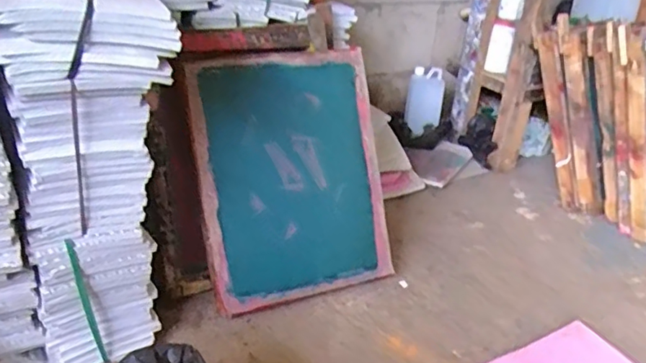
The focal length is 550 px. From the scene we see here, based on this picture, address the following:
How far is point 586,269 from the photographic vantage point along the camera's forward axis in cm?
114.6

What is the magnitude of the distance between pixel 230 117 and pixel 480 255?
619 millimetres

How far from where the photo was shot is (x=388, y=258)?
1.090 m

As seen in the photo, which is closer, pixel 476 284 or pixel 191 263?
pixel 191 263

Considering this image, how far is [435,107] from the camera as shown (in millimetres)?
1481

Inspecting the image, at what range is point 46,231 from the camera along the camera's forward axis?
72.8 centimetres

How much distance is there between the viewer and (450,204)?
1364 millimetres

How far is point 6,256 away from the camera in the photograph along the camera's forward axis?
70.1cm

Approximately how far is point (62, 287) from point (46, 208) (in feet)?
0.397

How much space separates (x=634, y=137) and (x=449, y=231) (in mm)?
443

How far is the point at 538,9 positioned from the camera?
4.226 feet

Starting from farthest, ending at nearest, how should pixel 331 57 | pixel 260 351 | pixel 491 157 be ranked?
1. pixel 491 157
2. pixel 331 57
3. pixel 260 351

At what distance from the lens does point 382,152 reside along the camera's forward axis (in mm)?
1343

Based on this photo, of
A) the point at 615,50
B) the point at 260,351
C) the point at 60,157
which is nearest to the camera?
the point at 60,157

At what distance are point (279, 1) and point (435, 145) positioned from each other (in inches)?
28.15

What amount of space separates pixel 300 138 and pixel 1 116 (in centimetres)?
51.2

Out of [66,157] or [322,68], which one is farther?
[322,68]

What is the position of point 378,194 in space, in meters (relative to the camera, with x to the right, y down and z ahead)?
(0.108, 0.025, 1.088)

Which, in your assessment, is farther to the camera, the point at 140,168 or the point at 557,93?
the point at 557,93

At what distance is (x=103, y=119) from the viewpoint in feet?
2.322

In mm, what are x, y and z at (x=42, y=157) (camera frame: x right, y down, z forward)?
(-347, -30, 685)

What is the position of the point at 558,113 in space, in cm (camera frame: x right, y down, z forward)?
(55.9, -16.2, 131.3)

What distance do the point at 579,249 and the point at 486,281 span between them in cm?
24.4
